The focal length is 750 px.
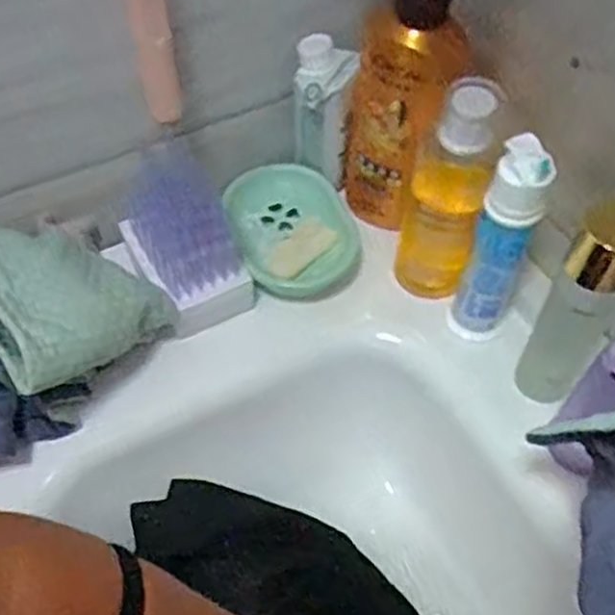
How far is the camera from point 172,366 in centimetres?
59.5

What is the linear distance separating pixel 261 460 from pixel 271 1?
36.5 centimetres

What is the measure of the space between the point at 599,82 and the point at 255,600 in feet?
1.393

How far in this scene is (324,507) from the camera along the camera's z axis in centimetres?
62.2

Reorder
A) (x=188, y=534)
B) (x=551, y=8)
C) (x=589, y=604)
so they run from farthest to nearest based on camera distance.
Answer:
(x=188, y=534)
(x=551, y=8)
(x=589, y=604)

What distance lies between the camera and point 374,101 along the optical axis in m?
0.600

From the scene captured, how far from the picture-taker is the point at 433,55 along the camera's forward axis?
549 mm

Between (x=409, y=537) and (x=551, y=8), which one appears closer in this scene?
(x=551, y=8)

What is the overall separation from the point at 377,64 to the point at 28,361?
1.097ft

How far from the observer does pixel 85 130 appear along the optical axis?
620 millimetres

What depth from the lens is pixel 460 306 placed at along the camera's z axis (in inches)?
23.28

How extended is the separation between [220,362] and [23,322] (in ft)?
0.570

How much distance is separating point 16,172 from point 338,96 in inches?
10.36

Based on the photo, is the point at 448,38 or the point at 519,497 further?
the point at 519,497

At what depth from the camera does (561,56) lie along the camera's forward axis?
51.8 centimetres

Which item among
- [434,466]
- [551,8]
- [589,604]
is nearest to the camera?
[589,604]

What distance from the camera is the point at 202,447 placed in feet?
1.982

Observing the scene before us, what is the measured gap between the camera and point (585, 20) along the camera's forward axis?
50.0 centimetres

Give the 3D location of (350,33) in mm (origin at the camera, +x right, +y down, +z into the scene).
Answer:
(32, -206, 600)

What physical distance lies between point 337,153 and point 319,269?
10.6cm

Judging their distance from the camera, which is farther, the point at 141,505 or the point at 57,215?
the point at 57,215

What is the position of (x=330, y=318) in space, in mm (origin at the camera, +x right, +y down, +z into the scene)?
(19, 10, 629)

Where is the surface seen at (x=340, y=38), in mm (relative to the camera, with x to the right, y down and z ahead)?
(24, -204, 605)
